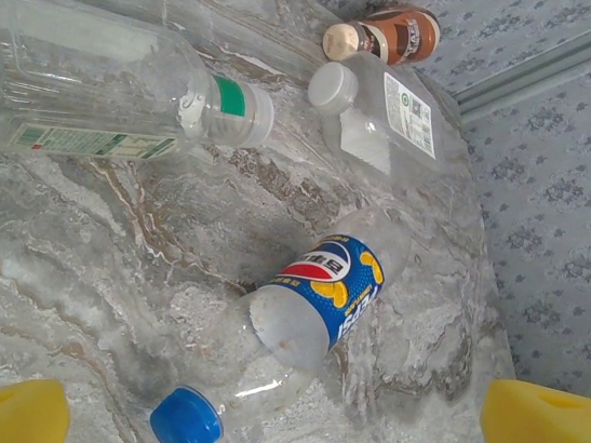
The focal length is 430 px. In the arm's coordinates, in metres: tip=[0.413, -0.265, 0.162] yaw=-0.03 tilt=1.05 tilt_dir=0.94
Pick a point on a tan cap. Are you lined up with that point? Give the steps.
Tan cap: at (340, 41)
Where the gripper would land, going straight down: (53, 402)
Error right in the picture ≈ 0.192 m
Error up in the picture ≈ 0.320 m
Picture right, in the arm's axes = (cos(yaw), sin(yaw)) = (cos(-0.03), sin(-0.03)) = (1.000, -0.030)
Picture up, in the arm's axes = (-sin(yaw), cos(yaw)) = (0.030, 1.000)
Move = error right × picture right + error up × picture up = 0.192 × (1.000, -0.030) + 0.320 × (0.030, 1.000) = (0.202, 0.314) m
Goal = tip + move = (0.413, -0.265) + (0.202, 0.314) = (0.615, 0.049) m
Distance to move = √(0.202² + 0.314²) = 0.373 m
Lined up (within 0.02 m)? 0.373 ≥ 0.02, so no
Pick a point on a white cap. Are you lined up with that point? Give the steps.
White cap: at (333, 88)
Where the gripper would land, going straight down: (53, 402)
Error right in the picture ≈ 0.163 m
Error up in the picture ≈ 0.242 m
Picture right, in the arm's axes = (cos(yaw), sin(yaw)) = (cos(-0.03), sin(-0.03)) = (1.000, -0.030)
Picture up, in the arm's axes = (-sin(yaw), cos(yaw)) = (0.030, 1.000)
Move = error right × picture right + error up × picture up = 0.163 × (1.000, -0.030) + 0.242 × (0.030, 1.000) = (0.170, 0.237) m
Goal = tip + move = (0.413, -0.265) + (0.170, 0.237) = (0.583, -0.028) m
Distance to move = √(0.170² + 0.237²) = 0.292 m
Lined up (within 0.02 m)? 0.292 ≥ 0.02, so no
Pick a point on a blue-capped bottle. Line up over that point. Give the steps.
Blue-capped bottle: at (258, 354)
Where the gripper would land, going straight down: (53, 402)
Error right in the picture ≈ 0.076 m
Error up in the picture ≈ 0.023 m
Picture right, in the arm's axes = (cos(yaw), sin(yaw)) = (cos(-0.03), sin(-0.03)) = (1.000, -0.030)
Picture up, in the arm's axes = (-sin(yaw), cos(yaw)) = (0.030, 1.000)
Move = error right × picture right + error up × picture up = 0.076 × (1.000, -0.030) + 0.023 × (0.030, 1.000) = (0.077, 0.021) m
Goal = tip + move = (0.413, -0.265) + (0.077, 0.021) = (0.490, -0.244) m
Distance to move = √(0.077² + 0.021²) = 0.080 m
Lined up already (within 0.02 m)? 0.080 ≥ 0.02, so no
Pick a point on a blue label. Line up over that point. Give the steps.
Blue label: at (338, 276)
Where the gripper would land, going straight down: (53, 402)
Error right in the picture ≈ 0.135 m
Error up in the picture ≈ 0.073 m
Picture right, in the arm's axes = (cos(yaw), sin(yaw)) = (cos(-0.03), sin(-0.03)) = (1.000, -0.030)
Picture up, in the arm's axes = (-sin(yaw), cos(yaw)) = (0.030, 1.000)
Move = error right × picture right + error up × picture up = 0.135 × (1.000, -0.030) + 0.073 × (0.030, 1.000) = (0.137, 0.069) m
Goal = tip + move = (0.413, -0.265) + (0.137, 0.069) = (0.550, -0.196) m
Distance to move = √(0.137² + 0.069²) = 0.153 m
Lined up already (within 0.02 m)? 0.153 ≥ 0.02, so no
